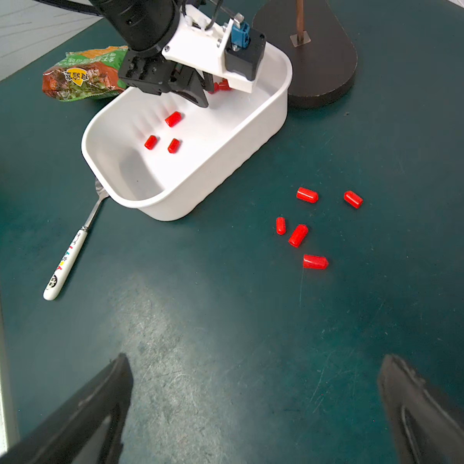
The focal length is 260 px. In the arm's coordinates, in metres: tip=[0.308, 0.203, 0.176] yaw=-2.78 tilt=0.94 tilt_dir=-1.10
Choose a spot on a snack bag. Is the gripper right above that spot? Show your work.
Snack bag: pixel (84, 76)
Where the gripper would land: (276, 371)
Error right in the picture ≈ -0.262 m
Error up in the picture ≈ 0.351 m
Picture right, in the arm's axes = (cos(yaw), sin(yaw)) = (cos(-2.78), sin(-2.78)) = (-0.935, -0.354)
Picture up, in the arm's axes = (-sin(yaw), cos(yaw)) = (0.354, -0.935)
Move = error right × picture right + error up × picture up = -0.262 × (-0.935, -0.354) + 0.351 × (0.354, -0.935) = (0.369, -0.235) m
Target = tip + move = (0.308, 0.203) + (0.369, -0.235) = (0.677, -0.032) m
Distance to move = √(0.369² + (-0.235)²) = 0.437 m
Lined up (within 0.02 m)? 0.437 ≥ 0.02, so no
